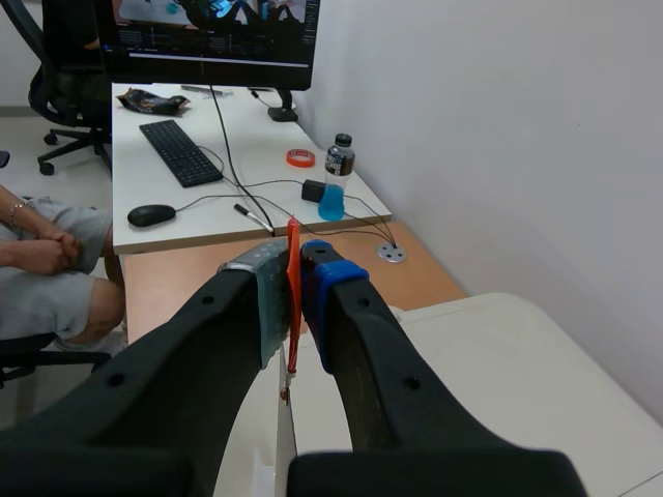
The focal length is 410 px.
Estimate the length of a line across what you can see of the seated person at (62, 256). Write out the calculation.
Actual size ~ 37.6 cm
Opposite edges: (62, 204), (62, 345)
Size in the image = 345 - 204 = 141 px
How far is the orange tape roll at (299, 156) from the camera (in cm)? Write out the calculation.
Actual size ~ 9.2 cm
Opposite edges: (285, 158), (314, 158)
Size in the image = 314 - 285 = 29 px
Distance = focal length * actual size / size in the image = 410 * 9.2 / 29 = 130.1 cm
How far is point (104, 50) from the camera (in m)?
1.076
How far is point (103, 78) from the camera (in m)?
1.984
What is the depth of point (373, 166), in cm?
120.8
